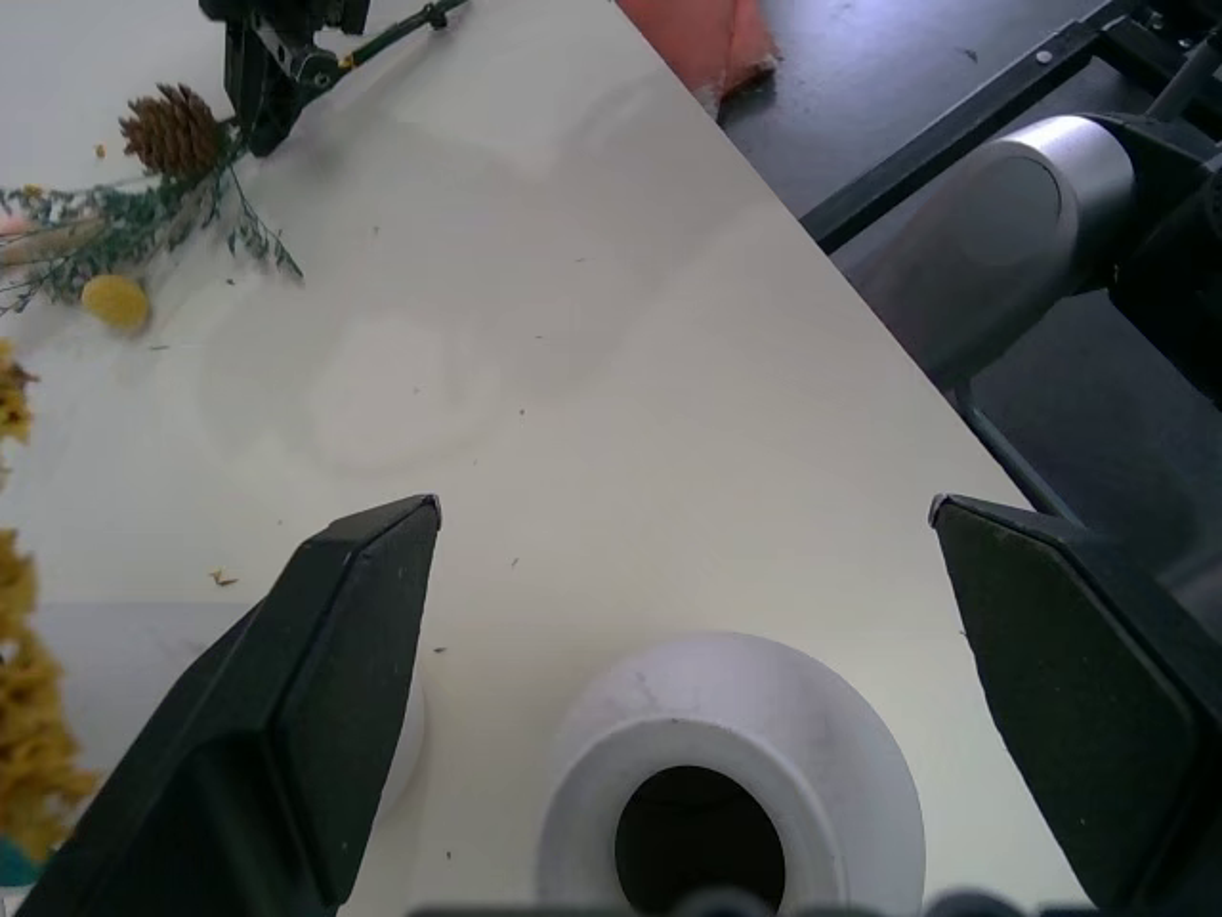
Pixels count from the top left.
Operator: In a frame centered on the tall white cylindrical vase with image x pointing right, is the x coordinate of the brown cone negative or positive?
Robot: Negative
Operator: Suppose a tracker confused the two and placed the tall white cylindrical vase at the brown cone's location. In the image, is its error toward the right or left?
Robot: Left
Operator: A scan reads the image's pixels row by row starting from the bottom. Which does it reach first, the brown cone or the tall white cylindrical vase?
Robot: The tall white cylindrical vase
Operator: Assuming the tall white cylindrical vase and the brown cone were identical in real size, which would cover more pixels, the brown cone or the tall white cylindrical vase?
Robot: The tall white cylindrical vase
